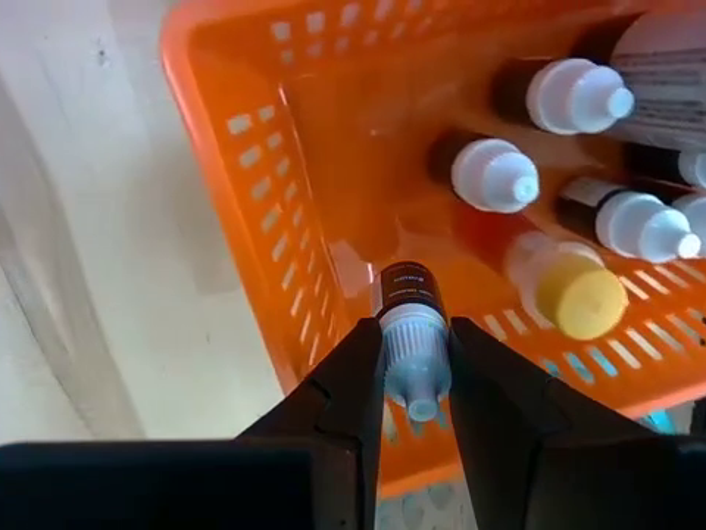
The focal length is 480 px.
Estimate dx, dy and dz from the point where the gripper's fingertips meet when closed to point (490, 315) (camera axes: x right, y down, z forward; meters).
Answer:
(0.030, -0.001, 0.051)

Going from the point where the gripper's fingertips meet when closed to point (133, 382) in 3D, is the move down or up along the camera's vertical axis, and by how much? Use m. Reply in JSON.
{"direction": "down", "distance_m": 0.020}

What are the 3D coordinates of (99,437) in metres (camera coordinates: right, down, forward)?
(-0.086, 0.059, 0.167)

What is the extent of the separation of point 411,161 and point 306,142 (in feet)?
0.105

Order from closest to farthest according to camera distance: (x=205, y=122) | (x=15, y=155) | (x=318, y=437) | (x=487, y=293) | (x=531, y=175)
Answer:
(x=318, y=437), (x=205, y=122), (x=531, y=175), (x=15, y=155), (x=487, y=293)

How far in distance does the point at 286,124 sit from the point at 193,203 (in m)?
0.037

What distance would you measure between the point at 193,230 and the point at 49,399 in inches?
2.96

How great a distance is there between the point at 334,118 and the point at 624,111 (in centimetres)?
7.5

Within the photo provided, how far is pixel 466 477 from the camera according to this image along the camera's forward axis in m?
0.088

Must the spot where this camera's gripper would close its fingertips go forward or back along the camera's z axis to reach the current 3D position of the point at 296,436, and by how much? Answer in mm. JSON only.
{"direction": "back", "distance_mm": 49}

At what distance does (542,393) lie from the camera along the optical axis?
68 millimetres

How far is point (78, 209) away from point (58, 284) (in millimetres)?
25

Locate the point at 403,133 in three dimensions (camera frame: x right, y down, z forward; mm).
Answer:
(15, -39, 143)

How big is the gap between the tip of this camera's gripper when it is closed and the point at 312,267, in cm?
4.3

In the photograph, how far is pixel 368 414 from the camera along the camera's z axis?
69mm

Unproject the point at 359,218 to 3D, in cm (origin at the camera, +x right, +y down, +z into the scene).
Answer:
(0.2, -1.5, 15.0)

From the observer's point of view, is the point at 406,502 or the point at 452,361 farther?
the point at 406,502

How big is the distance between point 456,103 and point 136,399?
5.56 inches

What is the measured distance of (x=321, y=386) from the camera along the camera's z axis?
0.073 m

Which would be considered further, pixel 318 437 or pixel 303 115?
pixel 303 115

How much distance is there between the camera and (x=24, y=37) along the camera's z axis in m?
0.125

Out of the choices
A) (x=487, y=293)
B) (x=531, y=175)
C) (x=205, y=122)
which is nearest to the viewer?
(x=205, y=122)

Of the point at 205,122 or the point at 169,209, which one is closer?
the point at 205,122

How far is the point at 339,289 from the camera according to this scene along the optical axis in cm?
15.8

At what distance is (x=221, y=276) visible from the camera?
153mm

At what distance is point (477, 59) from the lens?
136 millimetres

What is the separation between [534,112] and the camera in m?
0.113
